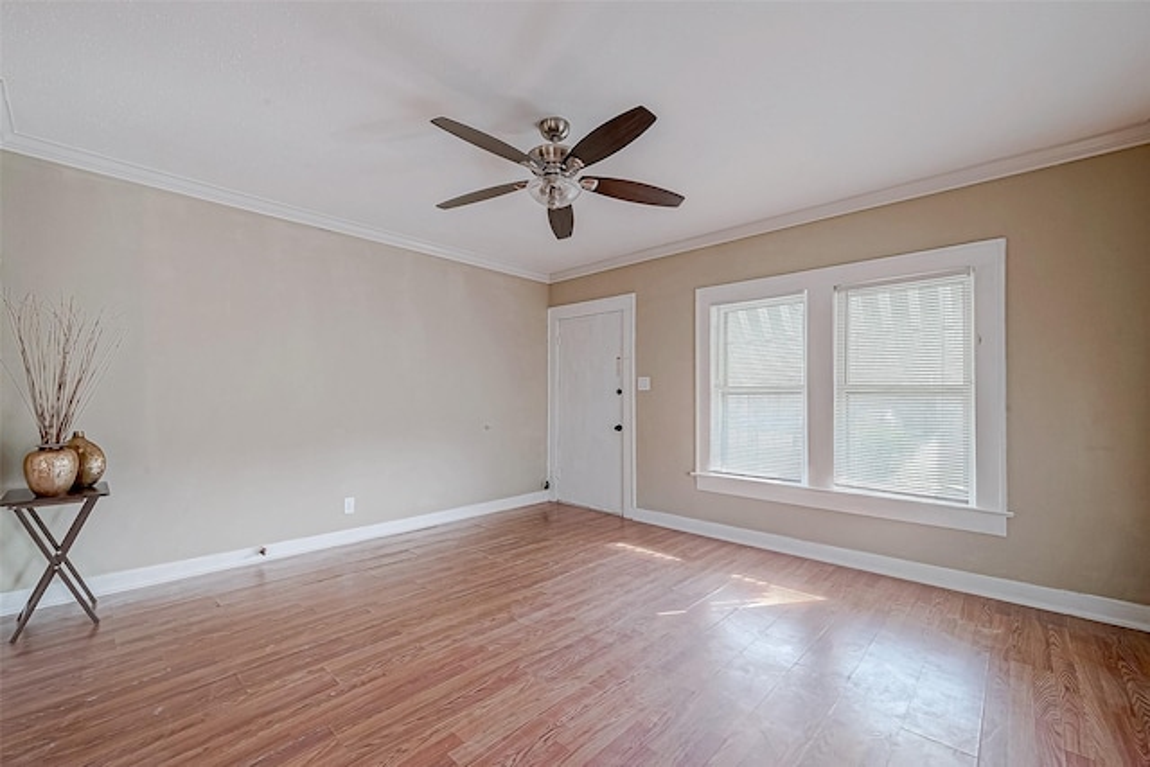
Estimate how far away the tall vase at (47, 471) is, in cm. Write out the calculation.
Endpoints: (22, 470), (78, 470)
Physical size: about 28.3 cm
Size in the image = 78 - 22 = 56 px
Focal length: about 490 px
Distance from the camera = focal length * physical size / size in the image = 490 * 28.3 / 56 = 247.6 cm
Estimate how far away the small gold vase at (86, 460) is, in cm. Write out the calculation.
Endpoints: (80, 431), (89, 488)
Physical size: about 31.3 cm
Size in the image = sqrt((89 - 80)^2 + (488 - 431)^2) = 58 px
Distance from the camera = focal length * physical size / size in the image = 490 * 31.3 / 58 = 264.4 cm
